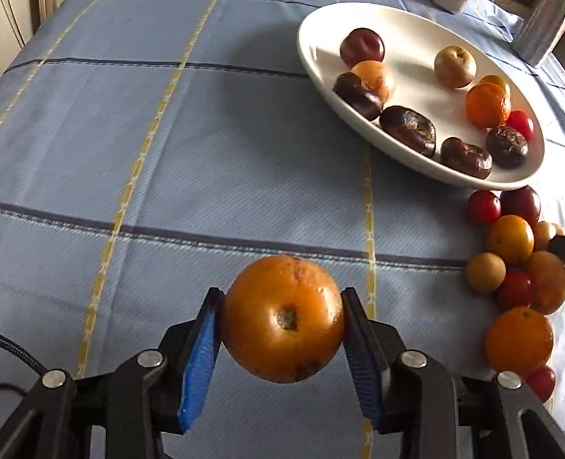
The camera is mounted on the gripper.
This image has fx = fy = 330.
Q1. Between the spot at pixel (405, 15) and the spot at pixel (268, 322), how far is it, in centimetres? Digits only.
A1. 37.7

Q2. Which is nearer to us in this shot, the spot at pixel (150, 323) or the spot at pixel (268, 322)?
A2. spot at pixel (268, 322)

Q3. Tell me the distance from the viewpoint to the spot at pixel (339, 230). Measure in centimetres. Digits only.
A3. 20.4

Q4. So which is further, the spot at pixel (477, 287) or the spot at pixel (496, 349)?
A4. spot at pixel (477, 287)

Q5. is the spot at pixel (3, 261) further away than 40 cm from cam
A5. Nope.

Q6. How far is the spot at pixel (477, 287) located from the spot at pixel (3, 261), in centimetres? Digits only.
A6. 31.1

